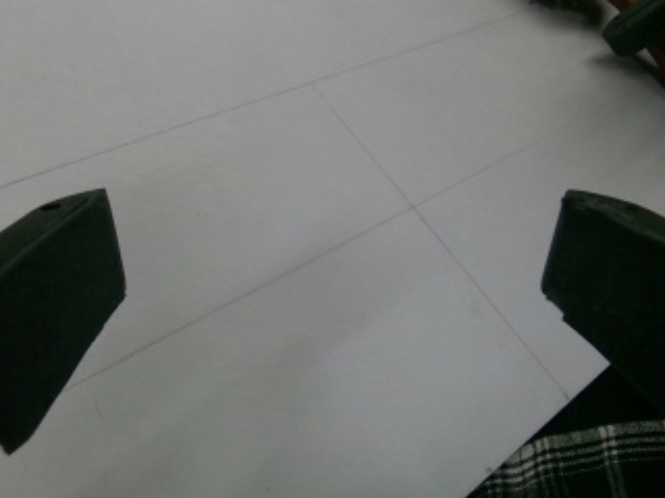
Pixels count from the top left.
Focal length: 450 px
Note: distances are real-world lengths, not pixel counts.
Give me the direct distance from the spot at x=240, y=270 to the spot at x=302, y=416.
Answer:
~64 mm
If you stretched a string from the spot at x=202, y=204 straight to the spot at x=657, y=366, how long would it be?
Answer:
~171 mm
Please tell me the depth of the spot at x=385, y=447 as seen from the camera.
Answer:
~170 mm
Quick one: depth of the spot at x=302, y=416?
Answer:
~168 mm
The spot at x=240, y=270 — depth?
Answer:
~190 mm
